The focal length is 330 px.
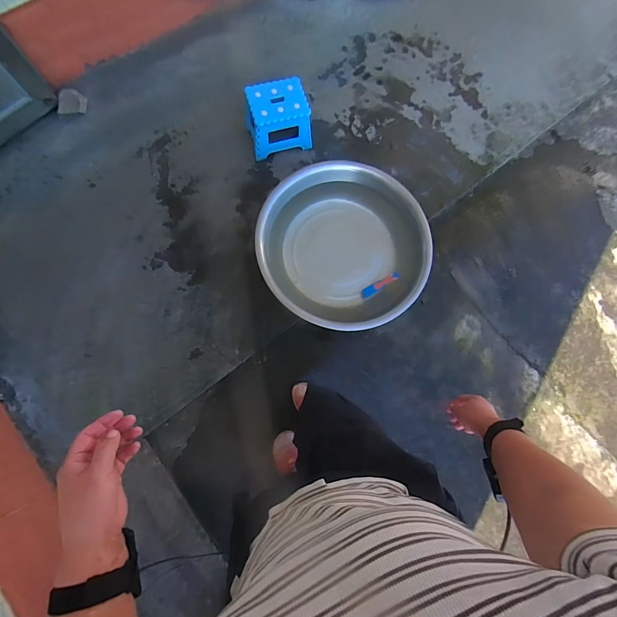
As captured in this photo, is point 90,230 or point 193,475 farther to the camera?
point 90,230

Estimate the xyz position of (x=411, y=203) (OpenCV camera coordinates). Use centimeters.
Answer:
(39.2, -39.9, 126.1)

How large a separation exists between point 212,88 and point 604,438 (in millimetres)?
2226

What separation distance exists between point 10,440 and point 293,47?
6.225 ft

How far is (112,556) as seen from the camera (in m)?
0.330

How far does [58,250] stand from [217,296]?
26.05 inches

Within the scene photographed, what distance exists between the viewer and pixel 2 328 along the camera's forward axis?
123.3 centimetres

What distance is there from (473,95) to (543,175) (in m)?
0.512

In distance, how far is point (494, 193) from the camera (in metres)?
1.542

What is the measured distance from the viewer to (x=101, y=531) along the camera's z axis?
333mm

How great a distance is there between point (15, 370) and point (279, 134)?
4.356 feet

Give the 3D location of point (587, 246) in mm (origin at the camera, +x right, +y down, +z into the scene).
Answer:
(1277, -284, 1517)

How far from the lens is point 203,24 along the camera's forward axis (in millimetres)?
1506

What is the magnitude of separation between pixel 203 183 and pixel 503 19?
5.360 ft

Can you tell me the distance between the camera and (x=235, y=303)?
1.324 meters

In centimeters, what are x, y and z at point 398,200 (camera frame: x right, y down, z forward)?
(34.2, -41.0, 126.2)

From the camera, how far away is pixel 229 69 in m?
1.449

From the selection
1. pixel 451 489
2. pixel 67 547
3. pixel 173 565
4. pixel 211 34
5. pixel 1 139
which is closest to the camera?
pixel 67 547

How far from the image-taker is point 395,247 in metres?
1.307

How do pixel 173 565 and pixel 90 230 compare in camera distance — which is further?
pixel 90 230

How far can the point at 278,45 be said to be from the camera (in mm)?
1501

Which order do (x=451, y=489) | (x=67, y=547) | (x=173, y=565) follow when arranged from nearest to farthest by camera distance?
(x=67, y=547)
(x=173, y=565)
(x=451, y=489)

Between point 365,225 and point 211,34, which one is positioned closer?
point 365,225
